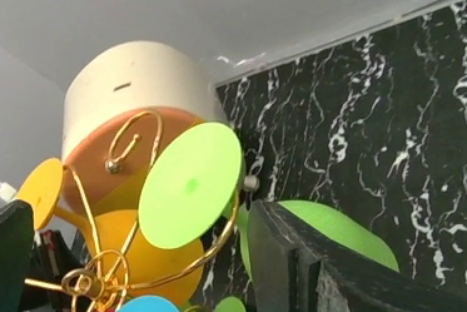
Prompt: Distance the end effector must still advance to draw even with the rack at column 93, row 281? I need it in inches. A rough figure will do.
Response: 2 in

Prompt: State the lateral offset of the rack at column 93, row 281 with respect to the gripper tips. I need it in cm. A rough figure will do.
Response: 4 cm to the left

